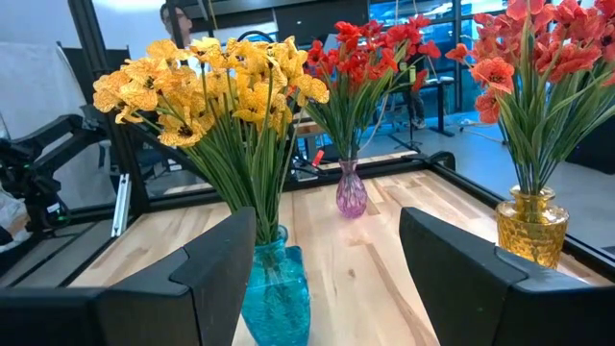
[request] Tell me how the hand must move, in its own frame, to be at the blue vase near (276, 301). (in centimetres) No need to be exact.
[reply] left: 4 centimetres / down: 16 centimetres / forward: 13 centimetres
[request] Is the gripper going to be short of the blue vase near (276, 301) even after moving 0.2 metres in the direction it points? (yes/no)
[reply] no
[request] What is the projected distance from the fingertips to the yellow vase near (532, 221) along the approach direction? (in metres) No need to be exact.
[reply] 0.22 metres
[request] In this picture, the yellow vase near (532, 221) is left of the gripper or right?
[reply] right
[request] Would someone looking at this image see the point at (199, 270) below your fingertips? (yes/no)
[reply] yes
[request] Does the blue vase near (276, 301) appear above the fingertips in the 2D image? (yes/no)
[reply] no
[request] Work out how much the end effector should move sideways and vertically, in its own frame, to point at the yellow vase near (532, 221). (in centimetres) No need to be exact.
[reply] right: 25 centimetres / down: 13 centimetres
